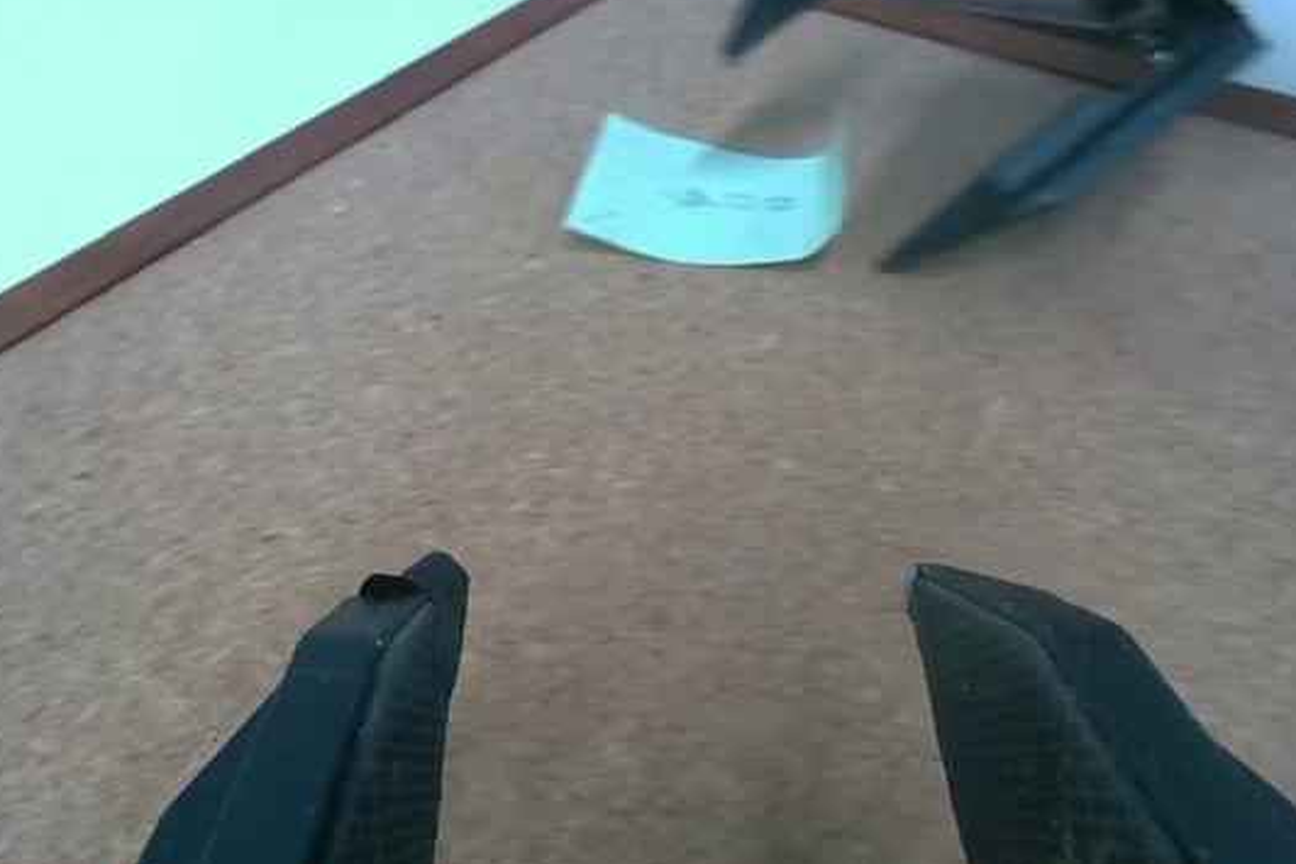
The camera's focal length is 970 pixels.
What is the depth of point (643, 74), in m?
0.288
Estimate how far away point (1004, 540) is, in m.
0.172
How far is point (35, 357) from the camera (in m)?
0.216
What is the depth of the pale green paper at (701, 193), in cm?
24.7
